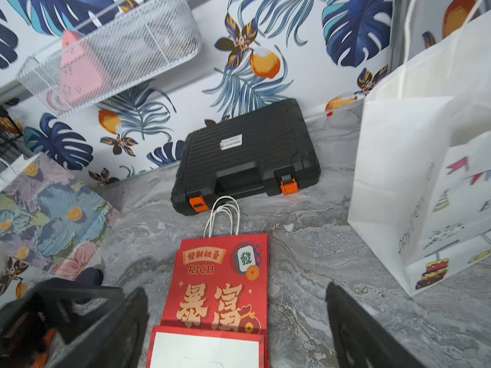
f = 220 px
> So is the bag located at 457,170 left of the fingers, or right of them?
Right
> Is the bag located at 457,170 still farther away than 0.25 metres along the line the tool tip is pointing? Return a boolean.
False
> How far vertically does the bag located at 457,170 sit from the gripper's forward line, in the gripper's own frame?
Up by 0.010 metres
